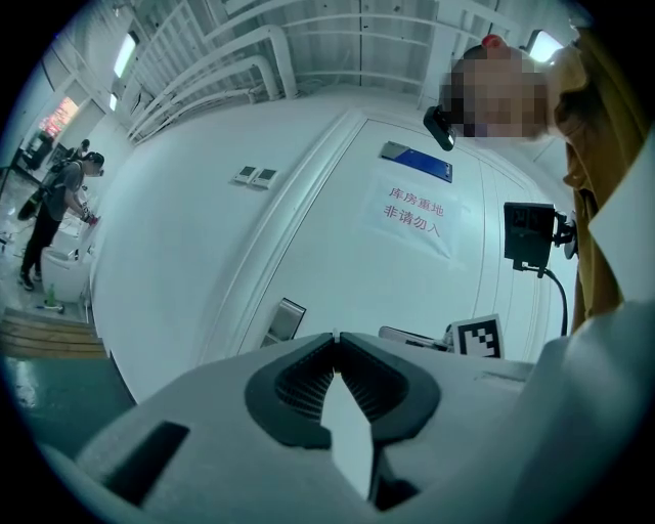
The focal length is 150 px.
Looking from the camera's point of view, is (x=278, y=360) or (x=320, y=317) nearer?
(x=278, y=360)

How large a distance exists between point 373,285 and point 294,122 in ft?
2.752

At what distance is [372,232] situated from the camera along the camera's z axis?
16.32 inches

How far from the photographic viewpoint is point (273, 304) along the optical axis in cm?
38.7

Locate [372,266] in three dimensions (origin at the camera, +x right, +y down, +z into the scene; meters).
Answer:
(0.111, 0.015, 0.390)

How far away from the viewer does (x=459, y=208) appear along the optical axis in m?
0.407

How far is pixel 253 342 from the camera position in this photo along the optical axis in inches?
14.16

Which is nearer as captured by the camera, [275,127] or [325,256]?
[325,256]

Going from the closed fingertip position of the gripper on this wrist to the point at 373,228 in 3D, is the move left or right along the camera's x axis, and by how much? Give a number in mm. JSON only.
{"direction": "right", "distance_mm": 115}

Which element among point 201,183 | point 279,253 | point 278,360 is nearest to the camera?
point 278,360

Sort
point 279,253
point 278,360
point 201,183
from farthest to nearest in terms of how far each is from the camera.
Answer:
point 201,183
point 279,253
point 278,360

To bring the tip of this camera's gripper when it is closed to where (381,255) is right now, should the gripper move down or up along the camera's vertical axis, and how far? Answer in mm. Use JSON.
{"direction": "up", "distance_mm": 68}

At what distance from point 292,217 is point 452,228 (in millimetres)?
491

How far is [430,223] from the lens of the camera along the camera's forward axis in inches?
15.87

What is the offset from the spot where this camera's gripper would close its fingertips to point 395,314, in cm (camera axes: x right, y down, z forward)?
(15.6, 8.0, 24.2)

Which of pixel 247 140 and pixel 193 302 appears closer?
pixel 193 302

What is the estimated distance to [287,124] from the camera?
609 millimetres

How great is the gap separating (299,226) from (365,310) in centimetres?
29.9

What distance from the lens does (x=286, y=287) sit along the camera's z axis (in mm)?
399

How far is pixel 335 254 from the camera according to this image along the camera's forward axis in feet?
1.344

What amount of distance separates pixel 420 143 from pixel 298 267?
2.280 ft

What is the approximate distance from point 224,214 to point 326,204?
369 millimetres

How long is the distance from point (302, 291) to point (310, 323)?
0.086m

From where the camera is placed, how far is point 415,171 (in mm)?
459

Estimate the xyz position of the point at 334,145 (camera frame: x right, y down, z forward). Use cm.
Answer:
(1.9, -43.8, 50.8)

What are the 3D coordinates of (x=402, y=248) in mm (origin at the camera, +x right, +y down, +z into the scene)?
(199, -34, 394)

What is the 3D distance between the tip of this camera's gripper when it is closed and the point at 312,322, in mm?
281
